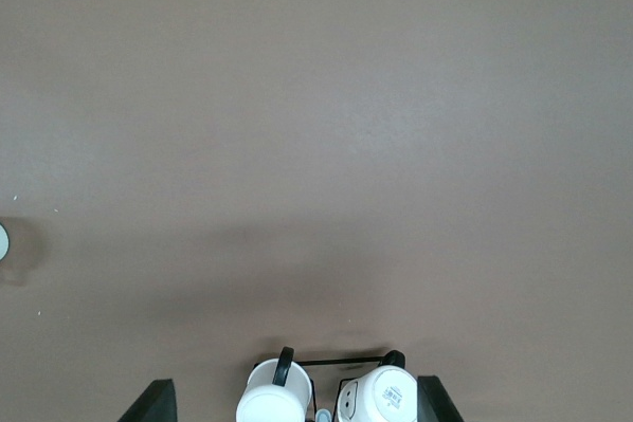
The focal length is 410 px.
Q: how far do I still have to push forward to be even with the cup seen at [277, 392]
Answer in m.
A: About 0.32 m, forward only.
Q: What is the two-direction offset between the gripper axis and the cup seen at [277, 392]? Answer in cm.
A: It's 4 cm to the left and 17 cm down.
